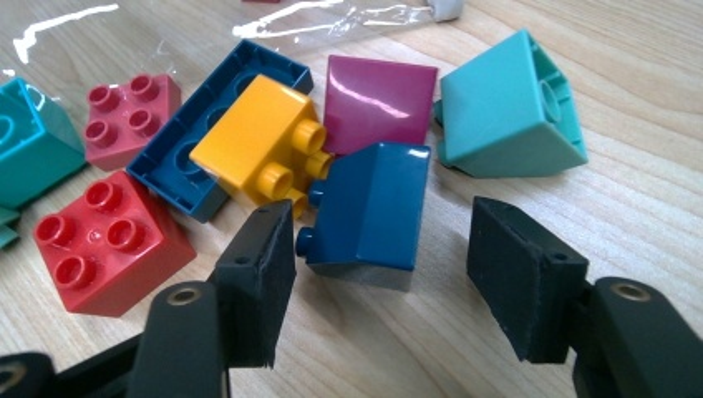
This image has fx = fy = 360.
Looking at the dark blue plastic toy brick @ [370, 213] and the point at [65, 315], what sits nearer the lens is the dark blue plastic toy brick @ [370, 213].
Looking at the point at [327, 53] and the point at [146, 302], what sits nearer the lens is the point at [146, 302].
Looking at the point at [161, 160] and the point at [314, 123], what sits nearer the lens is the point at [314, 123].
The distance from the camera to the point at [479, 166] is 109 mm.
